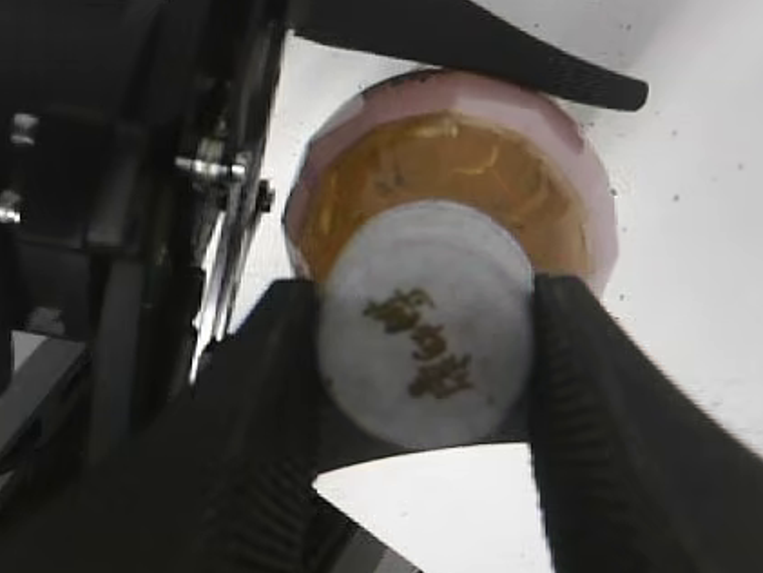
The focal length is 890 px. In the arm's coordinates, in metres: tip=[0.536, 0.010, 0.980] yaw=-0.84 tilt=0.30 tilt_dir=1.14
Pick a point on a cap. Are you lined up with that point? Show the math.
Cap: pixel (426, 347)
Going straight down, the gripper lands at: (429, 349)
Gap right in the picture ≈ 0.002 m
Gap up in the picture ≈ 0.005 m
Picture right, in the arm's axes = (cos(yaw), sin(yaw)) = (cos(-0.84), sin(-0.84)) = (0.667, -0.745)
Picture up, in the arm's axes = (-sin(yaw), cos(yaw)) = (0.745, 0.667)
Move = gap right · picture right + gap up · picture up = 0.002 · (0.667, -0.745) + 0.005 · (0.745, 0.667) = (0.005, 0.002) m
New position = tip + move = (0.536, 0.010) + (0.005, 0.002) = (0.541, 0.012) m
Length of the move = √(0.005² + 0.002²) = 0.005 m
Lined up (within 0.02 m)? 0.005 < 0.02, so yes
